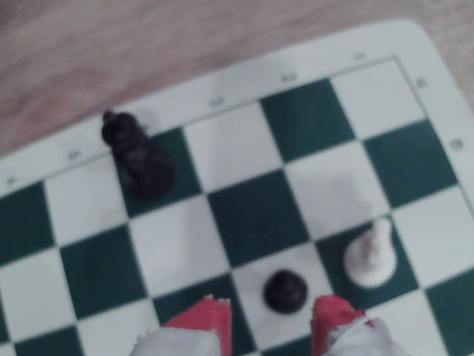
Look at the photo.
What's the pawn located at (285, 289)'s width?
Around 0.7 inches, I'd say.

